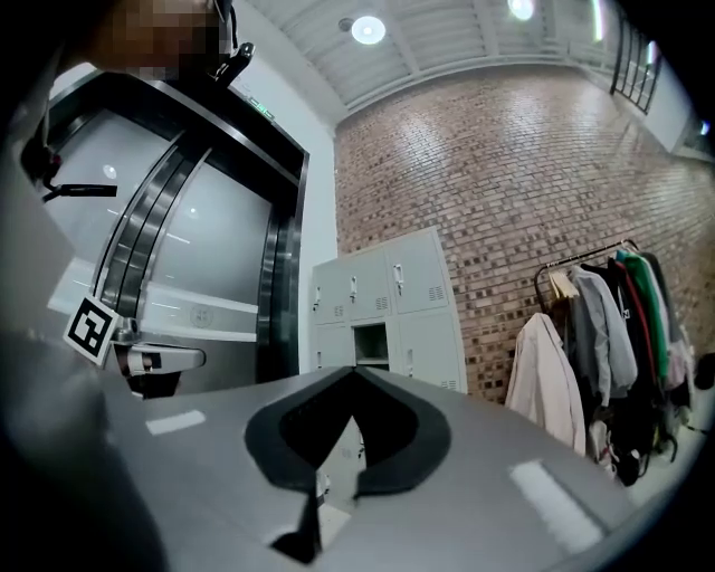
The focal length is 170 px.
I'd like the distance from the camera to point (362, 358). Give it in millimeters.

942

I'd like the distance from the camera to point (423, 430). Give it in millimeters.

43

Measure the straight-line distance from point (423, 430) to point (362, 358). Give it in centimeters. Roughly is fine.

99

